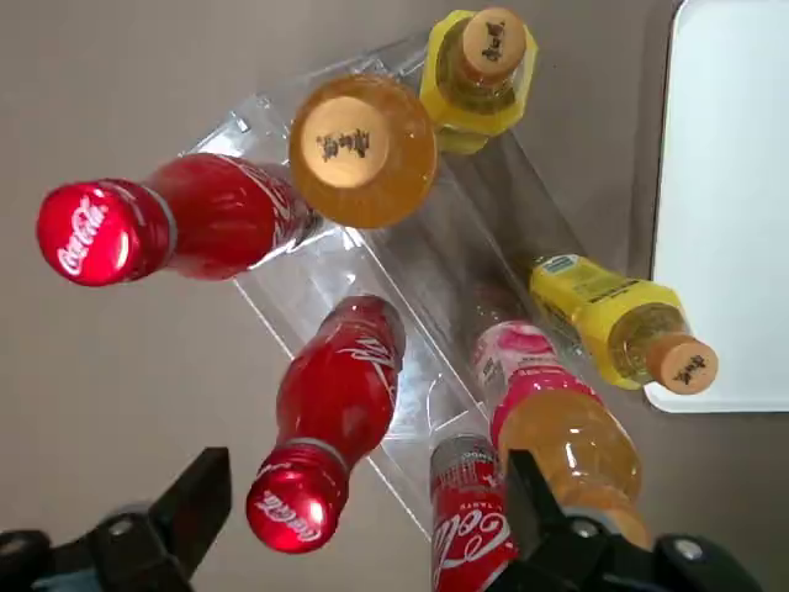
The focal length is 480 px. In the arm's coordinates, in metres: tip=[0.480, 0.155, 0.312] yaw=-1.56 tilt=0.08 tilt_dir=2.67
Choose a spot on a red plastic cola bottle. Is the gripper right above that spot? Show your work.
Red plastic cola bottle: at (334, 400)
Where the gripper would land: (379, 416)
Error right in the image ≈ -0.016 m
Error up in the image ≈ 0.009 m
Image right, in the arm's axes = (cos(yaw), sin(yaw)) = (cos(-1.56), sin(-1.56)) = (0.011, -1.000)
Image up, in the arm's axes = (-sin(yaw), cos(yaw)) = (1.000, 0.011)
Move = error right · image right + error up · image up = -0.016 · (0.011, -1.000) + 0.009 · (1.000, 0.011) = (0.009, 0.016) m
Goal = tip + move = (0.480, 0.155) + (0.009, 0.016) = (0.489, 0.171) m
Distance to move = √(0.009² + 0.016²) = 0.018 m
Lined up (within 0.02 m)? 0.018 < 0.02, so yes
